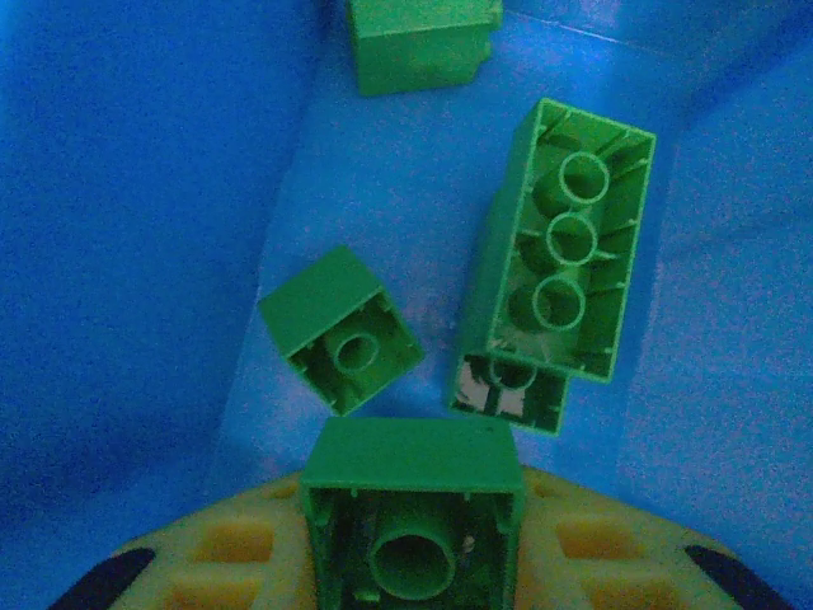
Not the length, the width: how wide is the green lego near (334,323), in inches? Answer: 1.2 in
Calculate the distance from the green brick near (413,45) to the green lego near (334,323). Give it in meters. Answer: 0.082 m
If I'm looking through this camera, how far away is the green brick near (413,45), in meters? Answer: 0.140 m
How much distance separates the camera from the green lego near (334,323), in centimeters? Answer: 12.7 cm
